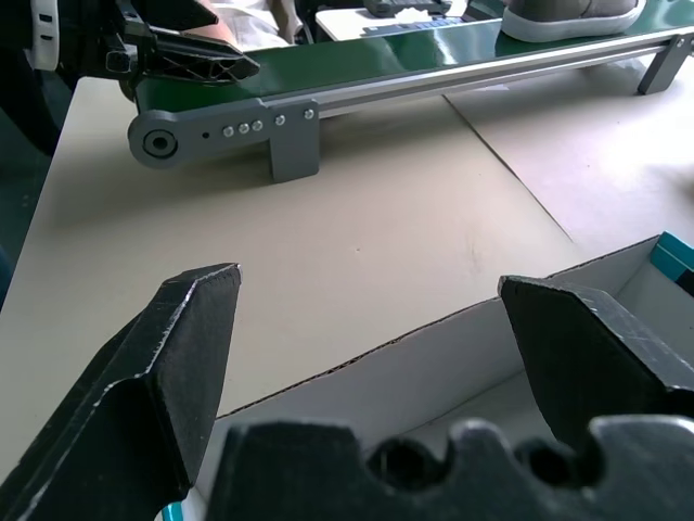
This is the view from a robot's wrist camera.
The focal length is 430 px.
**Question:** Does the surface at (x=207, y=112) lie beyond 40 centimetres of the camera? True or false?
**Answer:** false

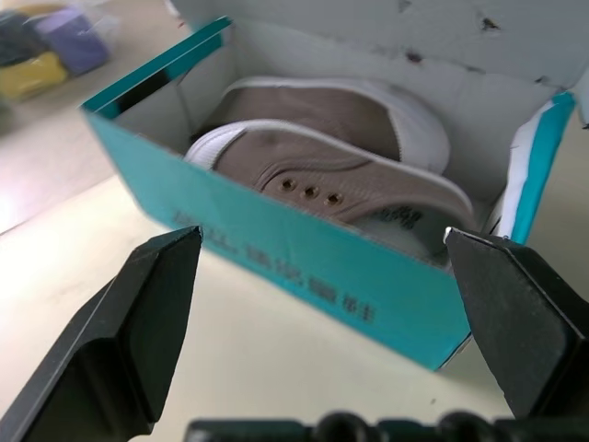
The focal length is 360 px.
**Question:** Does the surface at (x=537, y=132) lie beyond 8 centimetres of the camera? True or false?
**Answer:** true

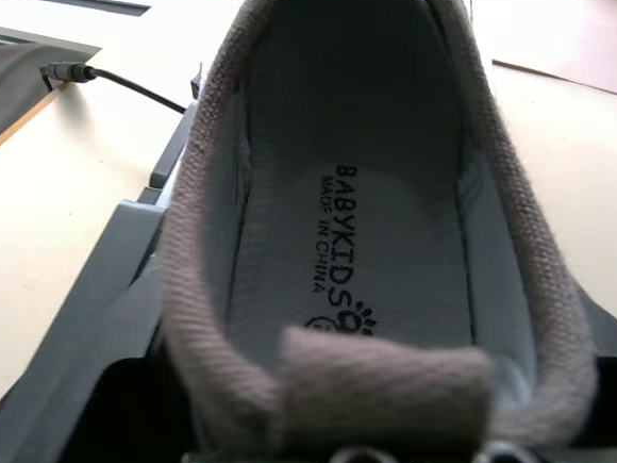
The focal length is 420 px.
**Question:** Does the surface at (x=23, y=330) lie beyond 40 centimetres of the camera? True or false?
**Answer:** false

